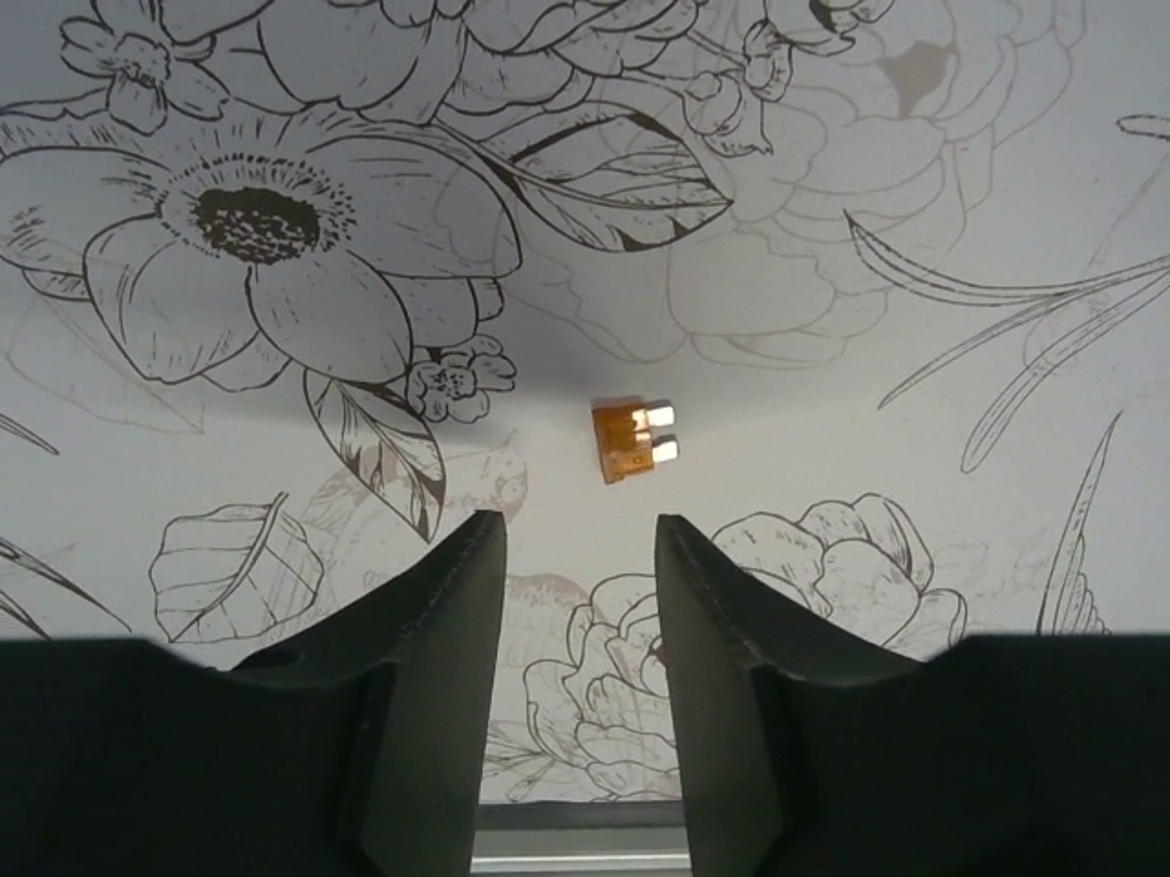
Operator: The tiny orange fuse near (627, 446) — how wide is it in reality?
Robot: Just about 0.018m.
